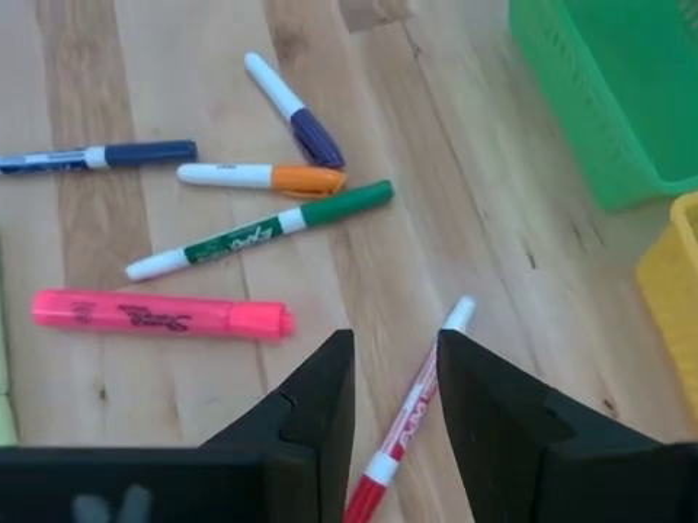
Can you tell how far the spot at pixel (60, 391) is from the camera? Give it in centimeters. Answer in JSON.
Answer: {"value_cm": 22.2}
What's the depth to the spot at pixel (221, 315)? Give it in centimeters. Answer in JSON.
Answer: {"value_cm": 21.4}
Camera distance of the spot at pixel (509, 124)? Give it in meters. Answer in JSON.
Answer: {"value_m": 0.253}
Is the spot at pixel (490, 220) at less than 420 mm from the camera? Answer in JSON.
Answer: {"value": true}
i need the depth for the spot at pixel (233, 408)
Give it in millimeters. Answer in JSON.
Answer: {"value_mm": 217}
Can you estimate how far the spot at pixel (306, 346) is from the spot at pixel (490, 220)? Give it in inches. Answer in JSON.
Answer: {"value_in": 4.4}
